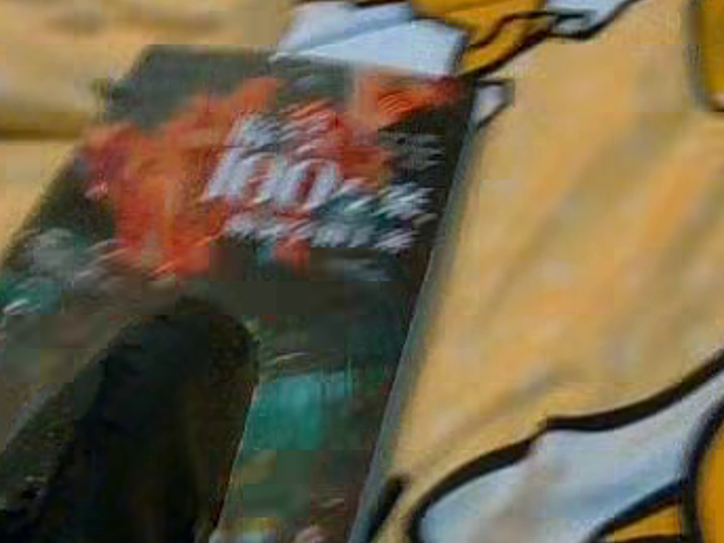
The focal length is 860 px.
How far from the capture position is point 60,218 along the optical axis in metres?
0.301

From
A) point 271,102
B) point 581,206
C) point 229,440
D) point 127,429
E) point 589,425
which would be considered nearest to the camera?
point 127,429

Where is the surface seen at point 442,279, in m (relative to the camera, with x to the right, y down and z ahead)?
(0.025, 0.003, 0.262)

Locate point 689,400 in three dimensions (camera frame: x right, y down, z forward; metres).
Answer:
(0.087, 0.035, 0.220)

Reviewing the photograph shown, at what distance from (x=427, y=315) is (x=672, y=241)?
82mm

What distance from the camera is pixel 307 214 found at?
0.951 feet

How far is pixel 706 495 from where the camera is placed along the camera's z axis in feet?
0.658

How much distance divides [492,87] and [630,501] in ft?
0.612

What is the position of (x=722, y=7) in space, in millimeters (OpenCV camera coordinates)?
(155, -114, 354)

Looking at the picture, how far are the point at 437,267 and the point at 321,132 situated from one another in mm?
80

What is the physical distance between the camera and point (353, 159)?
12.05 inches

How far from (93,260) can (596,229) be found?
0.527ft

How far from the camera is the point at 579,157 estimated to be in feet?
0.980

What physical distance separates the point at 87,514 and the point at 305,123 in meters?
0.265

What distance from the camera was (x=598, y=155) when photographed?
29.8cm

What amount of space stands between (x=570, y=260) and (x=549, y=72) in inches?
4.31

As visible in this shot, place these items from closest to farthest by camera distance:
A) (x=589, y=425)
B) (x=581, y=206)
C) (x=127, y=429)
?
1. (x=127, y=429)
2. (x=589, y=425)
3. (x=581, y=206)

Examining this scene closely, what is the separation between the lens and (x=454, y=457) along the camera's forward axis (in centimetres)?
22.0

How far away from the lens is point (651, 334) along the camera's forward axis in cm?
23.7

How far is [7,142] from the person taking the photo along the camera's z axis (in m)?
0.338

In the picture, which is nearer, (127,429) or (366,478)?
(127,429)
